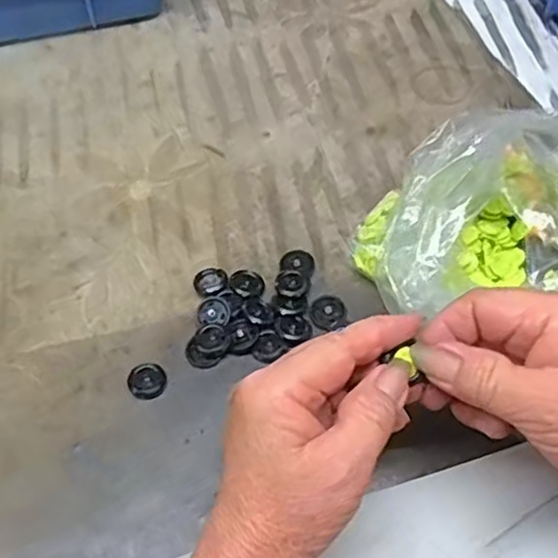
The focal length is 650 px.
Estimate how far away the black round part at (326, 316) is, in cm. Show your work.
Endpoints: (308, 313), (347, 313)
Actual size ≈ 2.2 cm
Apparent size = 347 - 308 = 39 px
Depth = focal length × actual size / apparent size = 650 × 2.2 / 39 = 36.7 cm
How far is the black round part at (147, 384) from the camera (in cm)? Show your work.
Endpoints: (127, 381), (167, 381)
Actual size ≈ 2.2 cm
Apparent size = 167 - 127 = 40 px
Depth = focal length × actual size / apparent size = 650 × 2.2 / 40 = 35.8 cm
